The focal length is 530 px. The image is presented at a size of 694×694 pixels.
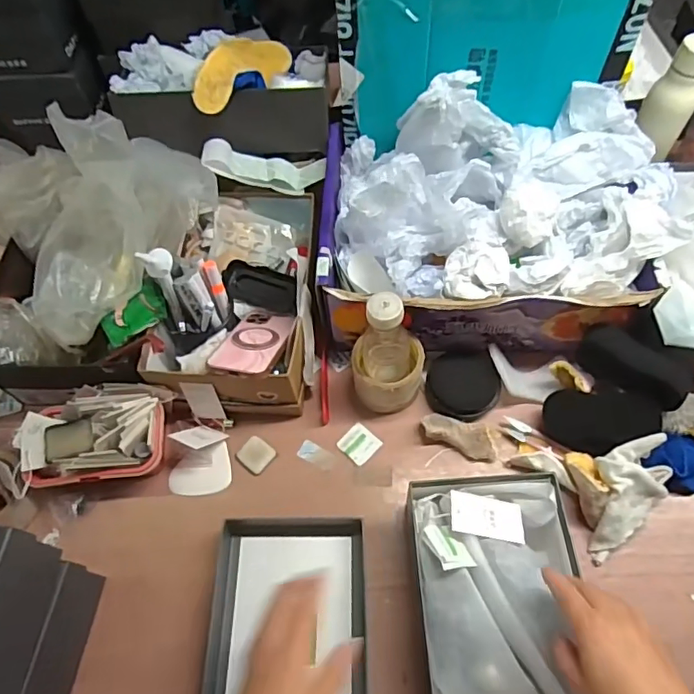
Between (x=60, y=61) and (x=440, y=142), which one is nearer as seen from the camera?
(x=440, y=142)

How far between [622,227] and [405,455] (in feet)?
1.238

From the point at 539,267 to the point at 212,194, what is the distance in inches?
15.89

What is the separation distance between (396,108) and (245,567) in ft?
2.031

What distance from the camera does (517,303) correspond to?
623 millimetres

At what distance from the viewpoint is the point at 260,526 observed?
61.4cm

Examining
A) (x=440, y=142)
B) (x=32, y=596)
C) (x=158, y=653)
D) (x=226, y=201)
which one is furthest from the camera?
(x=226, y=201)

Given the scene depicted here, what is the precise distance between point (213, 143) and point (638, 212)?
1.806ft

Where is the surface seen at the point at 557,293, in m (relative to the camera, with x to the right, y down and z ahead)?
(0.249, -0.063, 0.626)

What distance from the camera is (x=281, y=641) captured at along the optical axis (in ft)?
1.353

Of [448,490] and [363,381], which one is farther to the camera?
[363,381]

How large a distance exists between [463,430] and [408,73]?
0.462 m

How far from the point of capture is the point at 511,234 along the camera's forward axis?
25.46 inches

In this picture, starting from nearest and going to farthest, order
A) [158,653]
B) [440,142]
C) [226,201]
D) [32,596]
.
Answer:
1. [32,596]
2. [158,653]
3. [440,142]
4. [226,201]

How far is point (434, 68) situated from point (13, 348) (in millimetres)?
612

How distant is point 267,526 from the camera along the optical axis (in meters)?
0.615

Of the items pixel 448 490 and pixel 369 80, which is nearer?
pixel 448 490

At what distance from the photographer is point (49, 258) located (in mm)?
684

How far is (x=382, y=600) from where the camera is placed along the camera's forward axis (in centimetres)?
58.5

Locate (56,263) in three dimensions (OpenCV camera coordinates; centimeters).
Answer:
(-36.5, -10.5, 66.6)

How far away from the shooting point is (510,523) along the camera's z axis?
553 millimetres

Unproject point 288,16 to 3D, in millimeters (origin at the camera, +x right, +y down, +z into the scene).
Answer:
(-234, -1308, 2102)

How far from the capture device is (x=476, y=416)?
0.687 m
